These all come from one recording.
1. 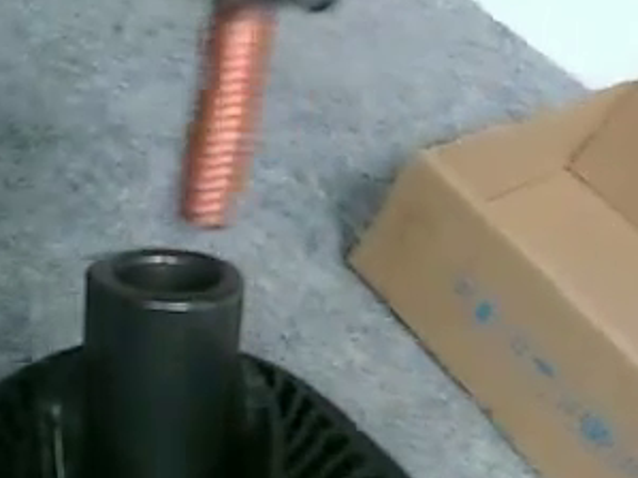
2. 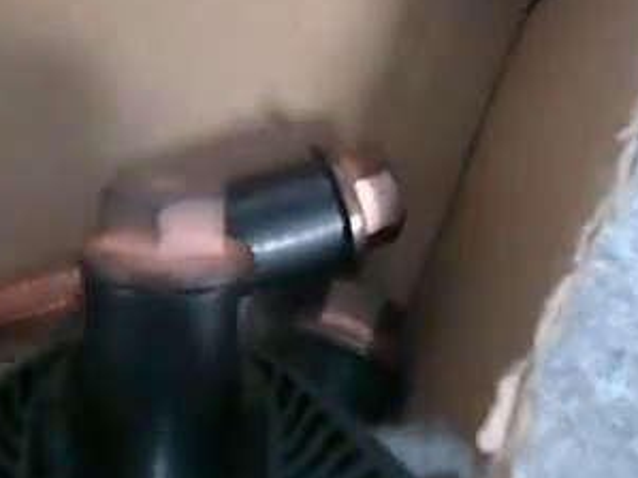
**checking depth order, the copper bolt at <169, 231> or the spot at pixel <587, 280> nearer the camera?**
The copper bolt at <169, 231>.

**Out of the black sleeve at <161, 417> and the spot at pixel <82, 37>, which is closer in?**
The black sleeve at <161, 417>.

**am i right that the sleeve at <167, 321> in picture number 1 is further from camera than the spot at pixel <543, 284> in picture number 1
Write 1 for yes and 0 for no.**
0

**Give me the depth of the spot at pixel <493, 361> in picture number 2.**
4.8 inches.

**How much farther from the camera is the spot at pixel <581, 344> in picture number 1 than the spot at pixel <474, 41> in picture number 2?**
3.7 inches.

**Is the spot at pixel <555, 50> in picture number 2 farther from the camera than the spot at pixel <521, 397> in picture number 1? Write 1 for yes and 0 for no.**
0

